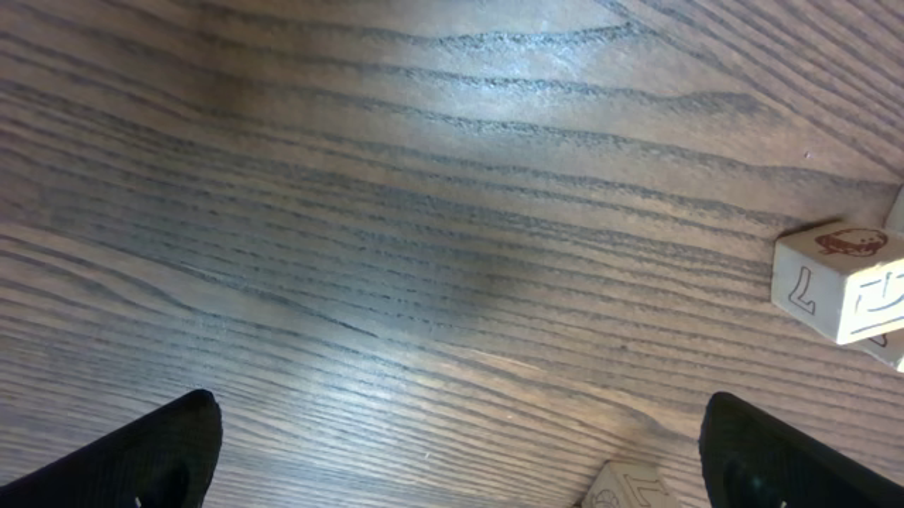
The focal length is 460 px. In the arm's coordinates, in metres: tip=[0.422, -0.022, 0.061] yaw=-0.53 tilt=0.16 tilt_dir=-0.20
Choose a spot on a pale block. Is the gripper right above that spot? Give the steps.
Pale block: at (839, 260)
Going straight down, the gripper lands at: (421, 276)
Offset right in the picture ≈ 0.139 m
Offset up in the picture ≈ 0.008 m
Picture right, in the arm's axes = (cos(yaw), sin(yaw)) = (cos(-0.53), sin(-0.53)) = (0.863, -0.506)
Picture up, in the arm's axes = (-sin(yaw), cos(yaw)) = (0.506, 0.863)
Move = offset right · picture right + offset up · picture up = 0.139 · (0.863, -0.506) + 0.008 · (0.506, 0.863) = (0.124, -0.063) m
New position = tip + move = (0.422, -0.022) + (0.124, -0.063) = (0.546, -0.085) m
Length of the move = √(0.124² + (-0.063)²) = 0.139 m
Lined up (within 0.02 m)? 0.139 ≥ 0.02, so no
